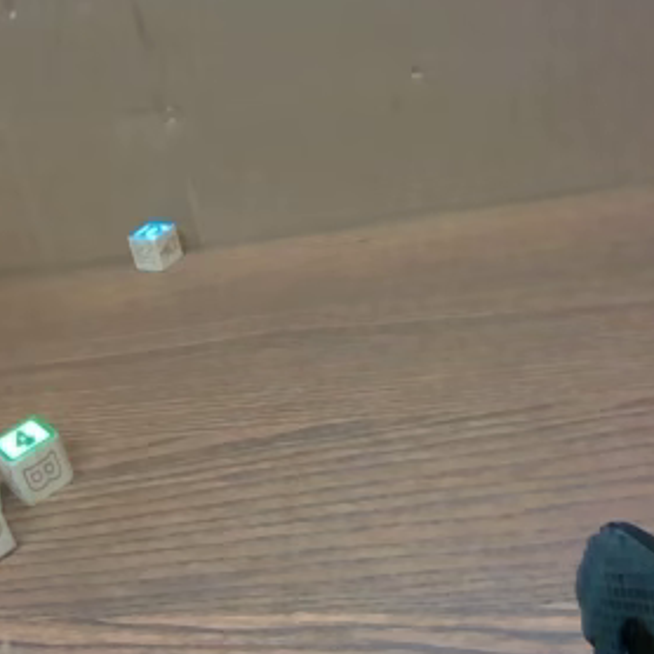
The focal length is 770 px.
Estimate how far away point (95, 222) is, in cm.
65.7
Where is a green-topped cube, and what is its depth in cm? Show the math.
Location: (29, 455)
Edges: (15, 427), (49, 494)
Span in the image = sqrt((49 - 15)^2 + (494 - 427)^2) = 75 px
True span ≈ 3.9 cm
Depth = focal length * true span / span in the image = 770 * 3.9 / 75 = 40.0 cm
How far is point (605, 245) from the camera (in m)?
0.498
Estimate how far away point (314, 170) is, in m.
0.599
